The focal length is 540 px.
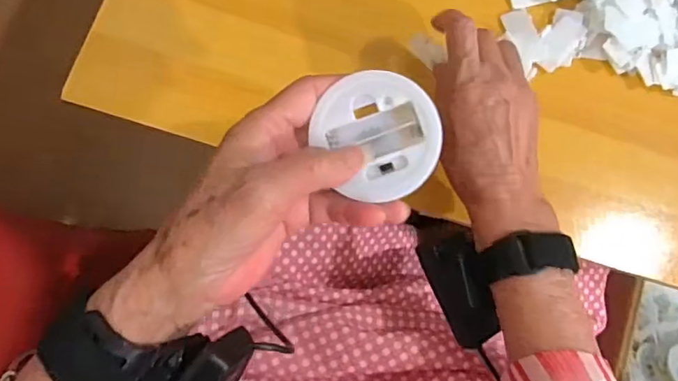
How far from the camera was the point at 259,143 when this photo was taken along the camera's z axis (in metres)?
0.26

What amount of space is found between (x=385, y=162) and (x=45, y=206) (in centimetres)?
86.0

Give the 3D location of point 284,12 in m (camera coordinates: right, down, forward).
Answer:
(-0.042, -0.137, 0.408)

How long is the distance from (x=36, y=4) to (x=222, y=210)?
867 millimetres

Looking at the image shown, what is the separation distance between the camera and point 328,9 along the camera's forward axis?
16.08 inches

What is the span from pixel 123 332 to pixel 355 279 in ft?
0.73

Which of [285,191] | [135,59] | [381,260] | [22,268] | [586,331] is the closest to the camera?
[285,191]

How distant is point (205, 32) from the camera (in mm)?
408

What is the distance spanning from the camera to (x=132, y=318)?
0.25 m

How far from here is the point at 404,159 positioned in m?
0.28

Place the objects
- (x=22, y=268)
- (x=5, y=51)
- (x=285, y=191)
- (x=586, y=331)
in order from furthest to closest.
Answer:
1. (x=5, y=51)
2. (x=22, y=268)
3. (x=586, y=331)
4. (x=285, y=191)

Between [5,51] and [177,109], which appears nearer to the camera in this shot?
[177,109]

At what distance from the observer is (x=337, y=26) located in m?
0.41

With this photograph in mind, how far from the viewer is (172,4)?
1.341 feet

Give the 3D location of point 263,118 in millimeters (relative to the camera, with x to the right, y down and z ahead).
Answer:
(-37, -37, 272)

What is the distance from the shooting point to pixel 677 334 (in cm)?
75.9

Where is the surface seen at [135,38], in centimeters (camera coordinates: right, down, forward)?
(-14.8, -11.2, 39.9)

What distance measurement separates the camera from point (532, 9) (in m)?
0.42

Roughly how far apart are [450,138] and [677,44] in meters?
0.23

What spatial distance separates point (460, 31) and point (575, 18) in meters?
0.14

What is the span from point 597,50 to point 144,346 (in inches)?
15.14

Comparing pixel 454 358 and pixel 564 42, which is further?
pixel 564 42

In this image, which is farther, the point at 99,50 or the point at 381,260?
the point at 381,260
